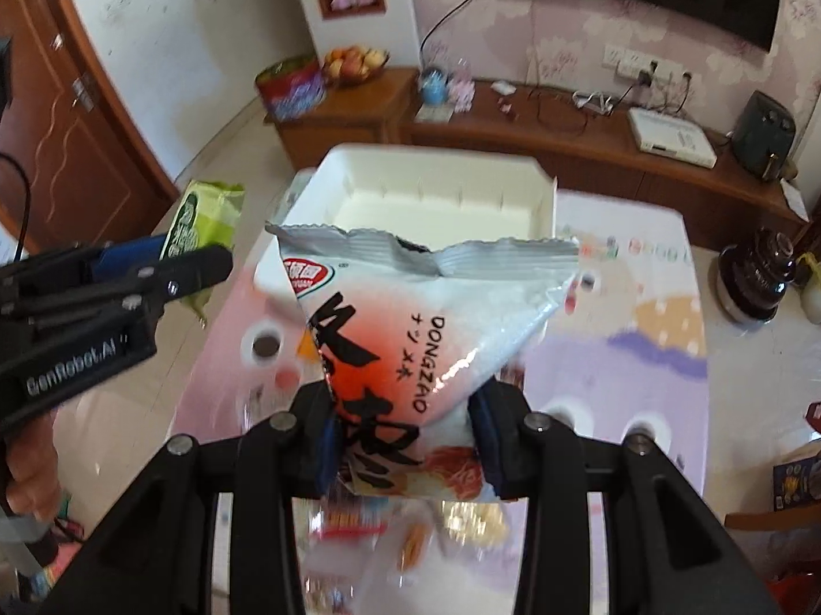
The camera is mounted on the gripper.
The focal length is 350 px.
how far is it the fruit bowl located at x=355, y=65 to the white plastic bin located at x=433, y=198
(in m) 0.877m
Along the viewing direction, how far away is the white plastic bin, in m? 0.508m
